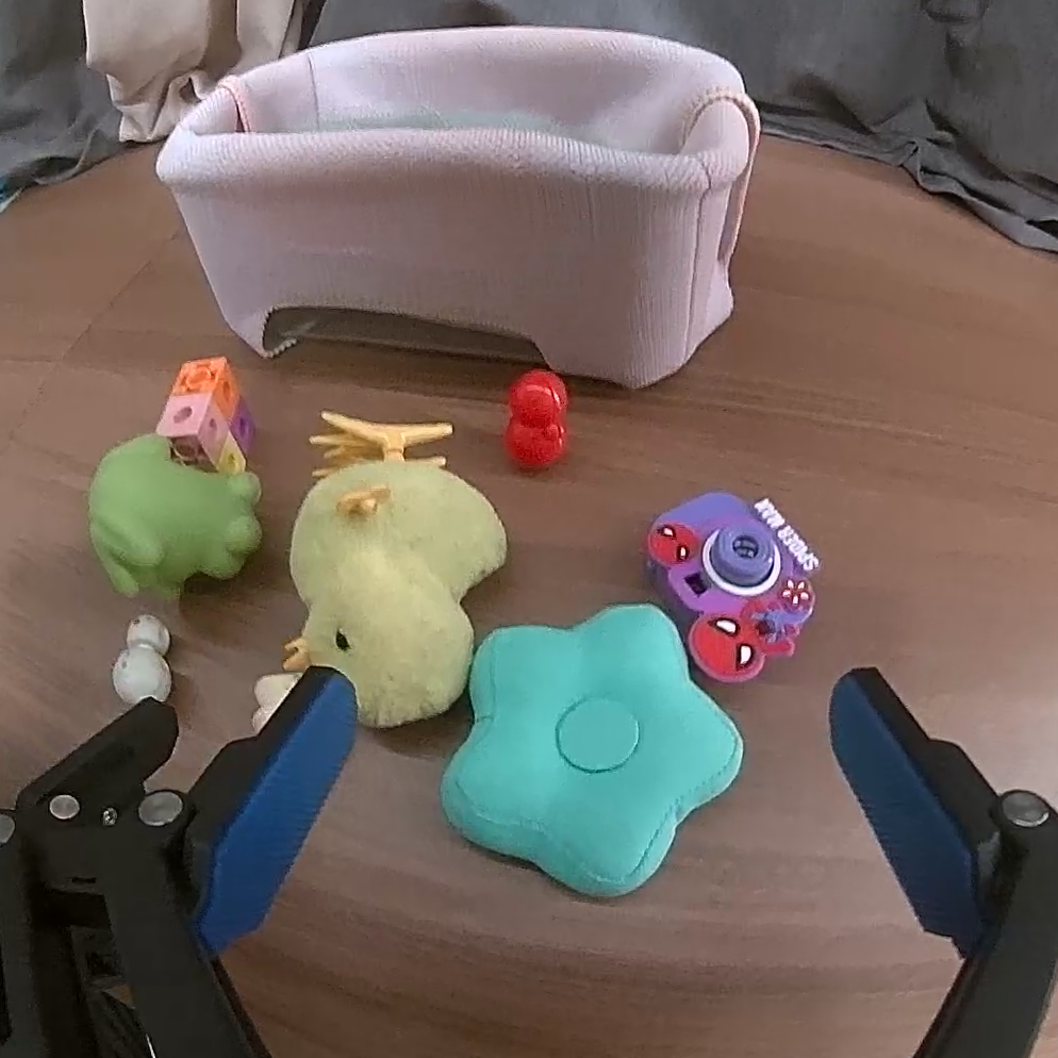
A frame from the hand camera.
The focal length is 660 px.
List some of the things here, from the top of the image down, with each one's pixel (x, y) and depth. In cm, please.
1. pink fabric basket: [575, 197], 18.8 cm
2. colorful toy block: [214, 377], 21.4 cm
3. colorful toy block: [196, 430], 19.5 cm
4. red plastic toy: [535, 434], 22.6 cm
5. green plush toy: [158, 522], 16.8 cm
6. green plush toy: [386, 547], 16.5 cm
7. purple toy camera: [732, 574], 19.1 cm
8. white small figurine: [149, 631], 17.4 cm
9. white small figurine: [270, 690], 16.3 cm
10. teal star plush: [587, 748], 15.4 cm

